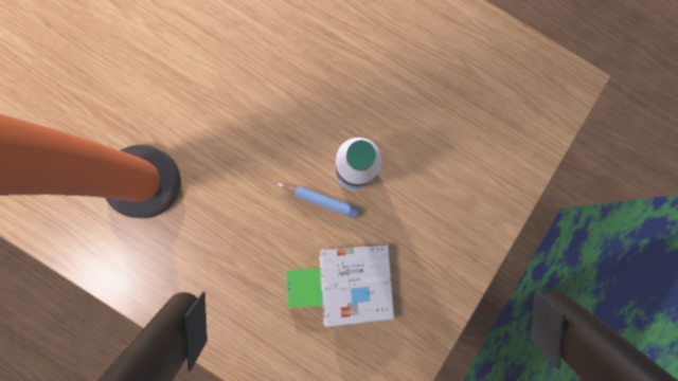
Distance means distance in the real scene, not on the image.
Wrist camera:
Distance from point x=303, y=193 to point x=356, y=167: 121 millimetres
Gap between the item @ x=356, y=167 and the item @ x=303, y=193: 19 millimetres
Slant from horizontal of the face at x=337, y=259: 11 degrees
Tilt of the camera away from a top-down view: 6 degrees
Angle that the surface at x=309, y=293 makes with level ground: 0 degrees
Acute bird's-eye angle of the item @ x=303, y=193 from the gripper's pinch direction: 20 degrees
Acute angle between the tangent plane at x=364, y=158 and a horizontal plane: 0 degrees
